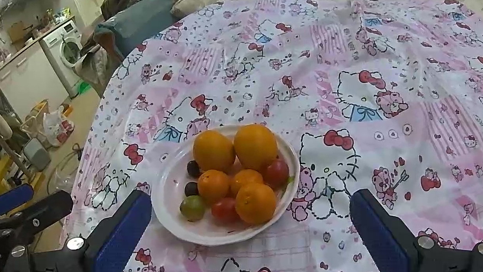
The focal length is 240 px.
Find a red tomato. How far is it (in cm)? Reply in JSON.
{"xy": [224, 212], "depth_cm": 26.3}
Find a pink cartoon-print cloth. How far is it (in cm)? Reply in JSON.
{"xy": [409, 100], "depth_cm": 30.9}
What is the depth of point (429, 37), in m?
0.44
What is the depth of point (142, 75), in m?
0.55
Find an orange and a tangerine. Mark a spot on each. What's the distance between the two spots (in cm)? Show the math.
Orange: pixel (256, 203), depth ≈ 23.9 cm
Tangerine: pixel (213, 149), depth ≈ 31.5 cm
Offset in the image plane ≈ 7.2 cm
Depth offset = 31.5 - 23.9 = 7.6 cm
Total distance = sqrt(offset in the image plane^2 + depth offset^2) = sqrt(7.2^2 + 7.6^2) = 10.5 cm
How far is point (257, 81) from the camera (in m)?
0.46
